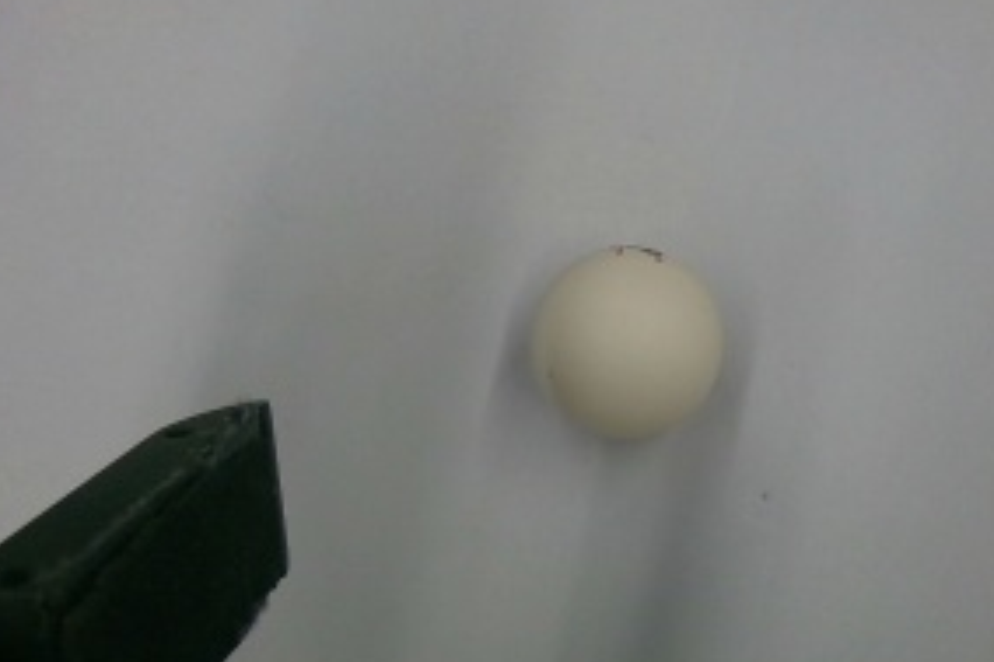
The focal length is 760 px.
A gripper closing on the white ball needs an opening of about 3.8 centimetres.
